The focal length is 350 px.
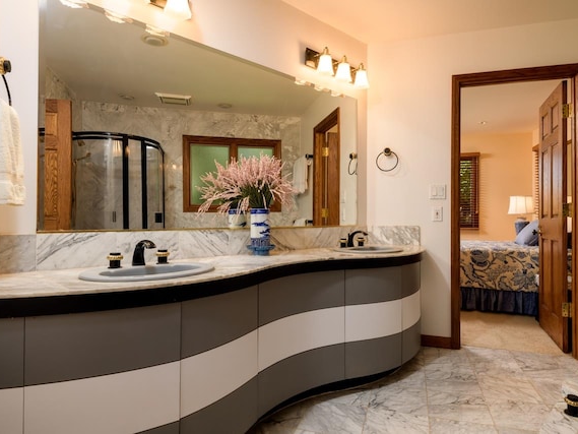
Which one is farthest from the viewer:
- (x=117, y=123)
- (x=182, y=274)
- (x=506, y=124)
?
(x=506, y=124)

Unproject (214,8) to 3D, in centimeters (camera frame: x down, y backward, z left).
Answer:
(-119, -201, 42)

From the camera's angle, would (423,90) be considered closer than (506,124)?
Yes

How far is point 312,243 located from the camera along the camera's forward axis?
8.38ft

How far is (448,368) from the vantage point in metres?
2.40

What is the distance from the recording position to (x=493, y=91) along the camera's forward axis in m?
4.06

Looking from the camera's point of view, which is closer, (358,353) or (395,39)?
(358,353)

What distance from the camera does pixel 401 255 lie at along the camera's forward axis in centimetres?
219

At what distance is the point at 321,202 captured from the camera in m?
2.64

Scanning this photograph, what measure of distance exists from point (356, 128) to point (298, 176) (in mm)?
772

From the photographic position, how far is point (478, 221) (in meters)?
6.07

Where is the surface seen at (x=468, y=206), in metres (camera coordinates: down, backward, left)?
(-0.18, -6.17, -3.21)

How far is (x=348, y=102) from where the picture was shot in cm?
284

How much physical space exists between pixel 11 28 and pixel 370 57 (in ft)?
7.87

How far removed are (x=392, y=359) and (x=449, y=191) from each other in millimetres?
1379

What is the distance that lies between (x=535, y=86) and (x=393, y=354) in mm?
3624

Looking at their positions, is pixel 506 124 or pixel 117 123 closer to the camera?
pixel 117 123

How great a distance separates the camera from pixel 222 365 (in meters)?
1.37

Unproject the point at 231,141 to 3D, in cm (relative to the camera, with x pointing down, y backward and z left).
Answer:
(-46, -215, 35)

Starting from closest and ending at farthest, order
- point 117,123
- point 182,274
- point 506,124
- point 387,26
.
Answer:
1. point 182,274
2. point 117,123
3. point 387,26
4. point 506,124

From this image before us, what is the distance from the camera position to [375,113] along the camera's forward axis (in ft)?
9.55

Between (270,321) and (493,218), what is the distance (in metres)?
5.70

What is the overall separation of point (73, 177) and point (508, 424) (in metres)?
2.43
